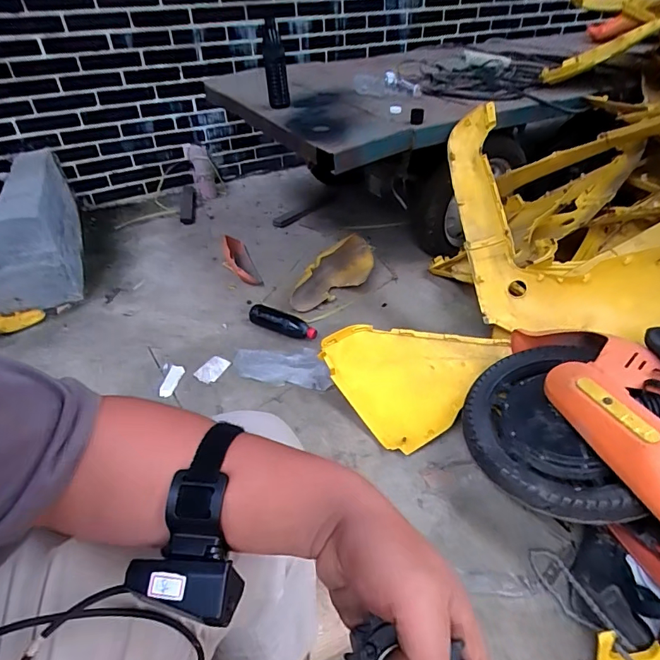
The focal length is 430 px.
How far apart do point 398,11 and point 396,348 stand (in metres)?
2.091

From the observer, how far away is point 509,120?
1288 mm

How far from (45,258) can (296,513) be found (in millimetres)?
1417

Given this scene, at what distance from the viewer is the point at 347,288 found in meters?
1.416

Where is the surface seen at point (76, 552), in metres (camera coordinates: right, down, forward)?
(-0.190, 0.167, 0.323)

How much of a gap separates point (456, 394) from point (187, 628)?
2.650 ft

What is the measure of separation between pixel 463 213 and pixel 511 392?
51.6 centimetres

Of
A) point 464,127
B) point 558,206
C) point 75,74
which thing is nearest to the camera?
point 464,127

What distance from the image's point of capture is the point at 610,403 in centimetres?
71.0

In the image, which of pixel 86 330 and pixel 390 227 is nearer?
pixel 86 330

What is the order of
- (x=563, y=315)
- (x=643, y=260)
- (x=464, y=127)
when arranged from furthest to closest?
(x=464, y=127)
(x=563, y=315)
(x=643, y=260)

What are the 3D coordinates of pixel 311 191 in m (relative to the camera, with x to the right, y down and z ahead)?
(-0.079, -0.576, 1.797)

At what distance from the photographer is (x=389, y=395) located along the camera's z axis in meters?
1.043

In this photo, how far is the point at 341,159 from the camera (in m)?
1.039

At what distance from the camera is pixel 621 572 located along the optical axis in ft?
2.406

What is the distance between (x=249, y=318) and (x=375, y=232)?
64.6cm

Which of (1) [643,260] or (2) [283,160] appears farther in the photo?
(2) [283,160]

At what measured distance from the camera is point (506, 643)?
2.254ft

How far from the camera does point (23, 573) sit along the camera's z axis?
1.030 ft

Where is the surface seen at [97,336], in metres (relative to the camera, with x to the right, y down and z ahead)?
(-0.741, 0.022, 1.379)

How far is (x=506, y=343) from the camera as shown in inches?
41.50

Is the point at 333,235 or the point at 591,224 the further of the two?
the point at 333,235

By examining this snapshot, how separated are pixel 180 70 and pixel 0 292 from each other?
1074mm
